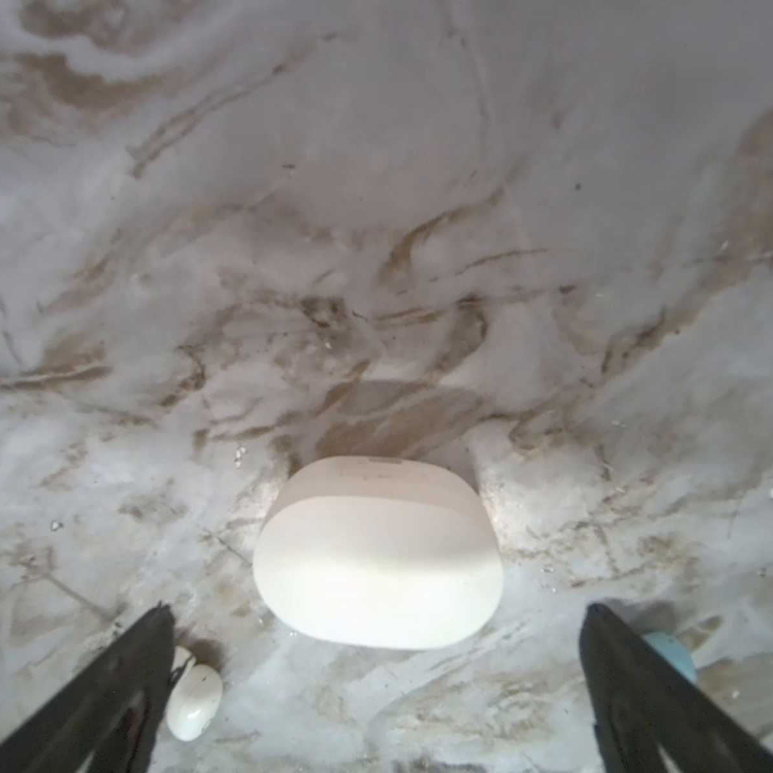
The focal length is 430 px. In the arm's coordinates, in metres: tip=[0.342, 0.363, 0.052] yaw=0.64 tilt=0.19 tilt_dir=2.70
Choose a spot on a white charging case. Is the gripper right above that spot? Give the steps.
White charging case: at (377, 551)
Going straight down, the gripper lands at: (384, 601)
Offset right in the picture ≈ -0.002 m
Offset up in the picture ≈ 0.014 m
Picture right, in the arm's axes = (cos(yaw), sin(yaw)) = (cos(0.64), sin(0.64)) = (0.802, 0.597)
Picture up, in the arm's axes = (-sin(yaw), cos(yaw)) = (-0.597, 0.802)
Move = offset right × picture right + offset up × picture up = -0.002 × (0.802, 0.597) + 0.014 × (-0.597, 0.802) = (-0.010, 0.010) m
New position = tip + move = (0.342, 0.363) + (-0.010, 0.010) = (0.332, 0.373) m
Length of the move = √((-0.010)² + 0.010²) = 0.014 m
Lined up (within 0.02 m)? 0.014 < 0.02, so yes
